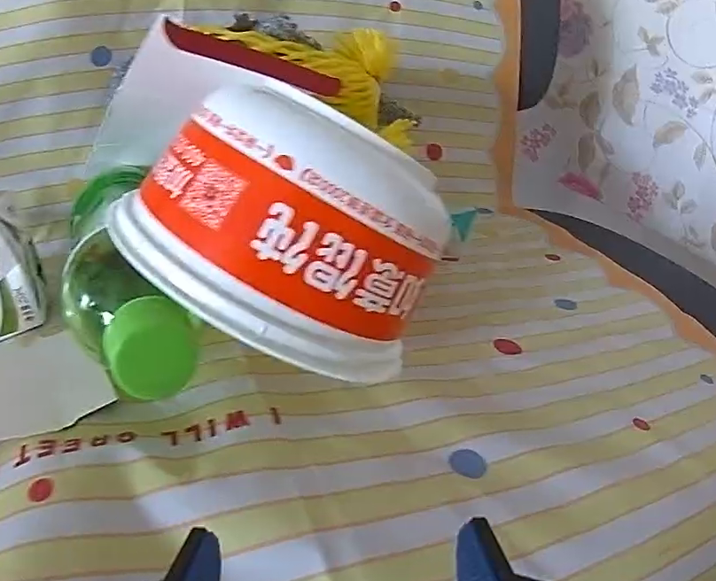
Please report the distance between the lens and the point at (622, 95). Report lengths in cm.
=> 66.5
So how far away from us is the point at (139, 502) in this picture (cm)?
=> 15.6
Depth ordering question: the point at (132, 238) in front of the point at (135, 51) relative to the camera? Reply YES or NO.
=> YES.
Guess how far the point at (231, 8) is from the lens. Report lengths in cm.
=> 35.8
How far does the point at (343, 53) lie from the point of view of this shot (cm)?
=> 31.9
Find the depth of the point at (511, 329). Report lengths in cm.
=> 29.8
